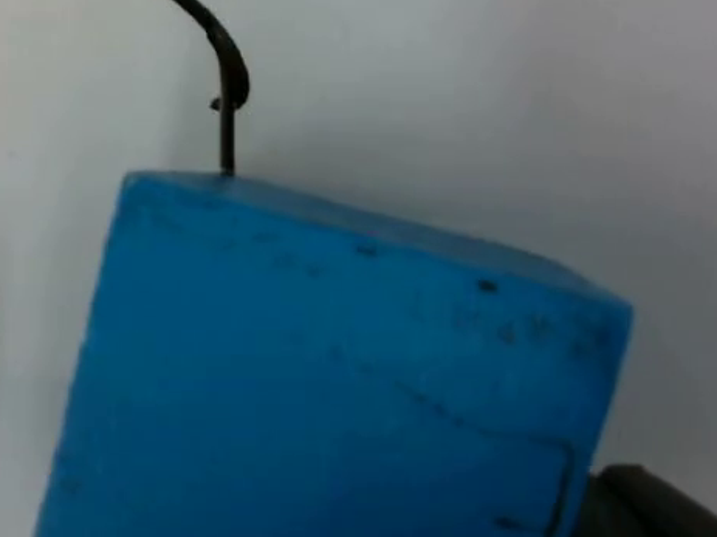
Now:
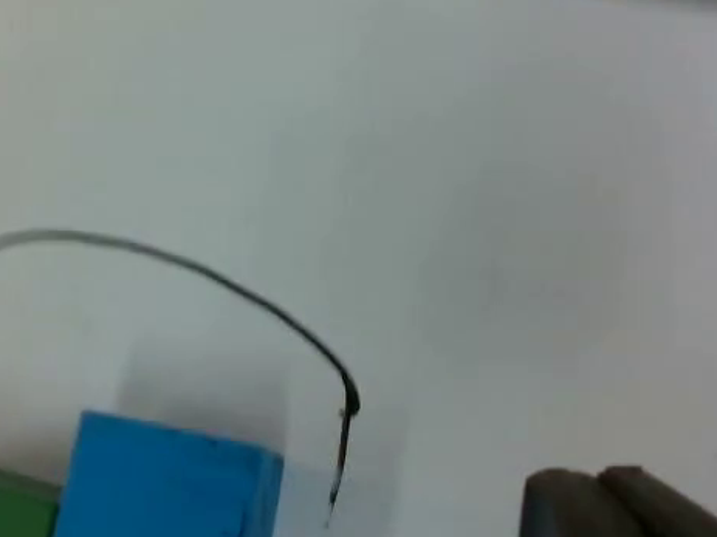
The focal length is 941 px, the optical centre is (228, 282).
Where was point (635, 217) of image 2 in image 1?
out of view
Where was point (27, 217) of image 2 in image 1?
out of view
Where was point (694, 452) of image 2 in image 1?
out of view
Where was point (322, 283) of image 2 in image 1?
out of view
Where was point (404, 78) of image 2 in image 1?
out of view
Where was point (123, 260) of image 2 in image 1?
out of view
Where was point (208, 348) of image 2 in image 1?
out of view
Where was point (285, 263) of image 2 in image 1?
out of view
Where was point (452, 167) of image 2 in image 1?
out of view
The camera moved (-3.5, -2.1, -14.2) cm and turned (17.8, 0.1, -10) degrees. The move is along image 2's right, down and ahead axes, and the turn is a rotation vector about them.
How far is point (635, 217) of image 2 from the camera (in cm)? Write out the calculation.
Same point in image 1: out of view, so can't triangulate
Depth ≈ 28.5 cm
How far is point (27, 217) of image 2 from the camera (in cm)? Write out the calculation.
Same point in image 1: out of view, so can't triangulate
Depth ≈ 31.6 cm
